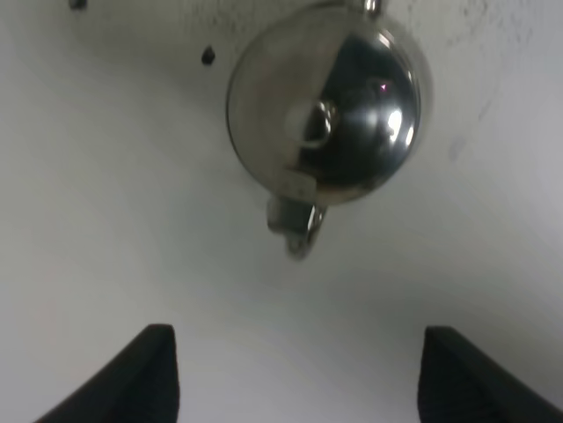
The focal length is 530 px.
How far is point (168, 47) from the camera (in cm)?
29.8
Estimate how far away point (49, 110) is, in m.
0.32
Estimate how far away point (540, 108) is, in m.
0.27
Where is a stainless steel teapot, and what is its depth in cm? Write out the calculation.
Pixel: (329, 99)
Edge pixels: (255, 40), (386, 180)
Apparent size = √((386 - 255)² + (180 - 40)²) = 192 px
Actual size ≈ 7.2 cm
Depth = focal length × actual size / apparent size = 530 × 7.2 / 192 = 19.9 cm
